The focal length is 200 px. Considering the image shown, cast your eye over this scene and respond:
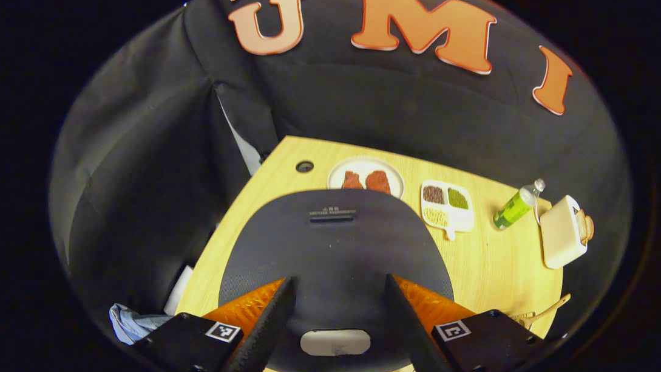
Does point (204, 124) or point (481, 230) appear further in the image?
point (204, 124)

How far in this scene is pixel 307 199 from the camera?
10.34 inches

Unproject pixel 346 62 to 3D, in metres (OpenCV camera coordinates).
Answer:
(0.042, -0.390, 0.437)

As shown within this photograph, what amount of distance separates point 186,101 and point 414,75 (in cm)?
80.9

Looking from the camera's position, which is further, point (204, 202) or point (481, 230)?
point (204, 202)

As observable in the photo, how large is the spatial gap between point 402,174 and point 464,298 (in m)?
0.431

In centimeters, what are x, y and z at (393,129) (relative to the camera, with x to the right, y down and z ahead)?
(19.8, -20.7, 57.0)

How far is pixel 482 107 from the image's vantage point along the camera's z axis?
0.367m

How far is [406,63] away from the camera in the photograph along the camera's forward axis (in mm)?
373

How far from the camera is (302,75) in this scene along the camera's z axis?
1.719 feet

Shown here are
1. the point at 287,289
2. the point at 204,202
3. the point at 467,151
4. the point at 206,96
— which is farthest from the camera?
the point at 204,202

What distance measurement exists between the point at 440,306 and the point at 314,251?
0.143 m

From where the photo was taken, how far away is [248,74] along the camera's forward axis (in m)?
0.626

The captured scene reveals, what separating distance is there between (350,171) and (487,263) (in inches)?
18.89

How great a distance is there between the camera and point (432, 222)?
423 millimetres

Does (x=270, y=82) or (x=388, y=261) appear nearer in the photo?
(x=388, y=261)

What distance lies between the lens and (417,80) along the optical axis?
1.316ft

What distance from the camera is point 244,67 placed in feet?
1.948

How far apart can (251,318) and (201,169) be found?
0.919 meters

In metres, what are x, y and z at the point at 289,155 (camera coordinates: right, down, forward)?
(-0.140, -0.121, 0.651)

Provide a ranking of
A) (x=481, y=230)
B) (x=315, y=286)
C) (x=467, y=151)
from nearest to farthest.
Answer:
1. (x=315, y=286)
2. (x=481, y=230)
3. (x=467, y=151)

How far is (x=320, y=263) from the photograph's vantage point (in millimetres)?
184

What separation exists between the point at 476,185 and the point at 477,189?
25 mm
